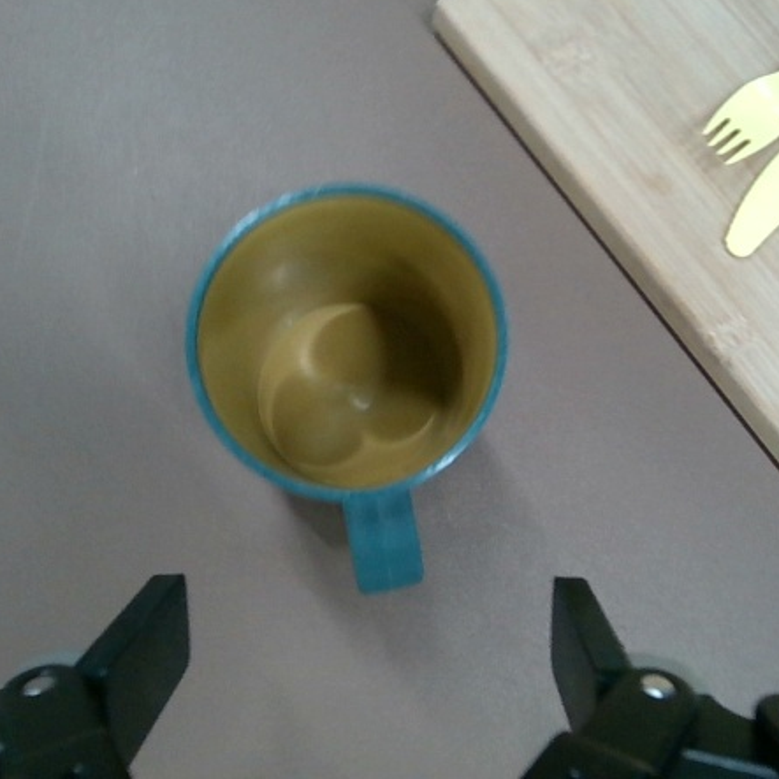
For my lab report, what is the width of the handle at pixel (384, 542)?
1.8 cm
Roughly how far is the handle at pixel (384, 542) from the cutting board at pixel (607, 44) in the actual scene?
23.6 cm
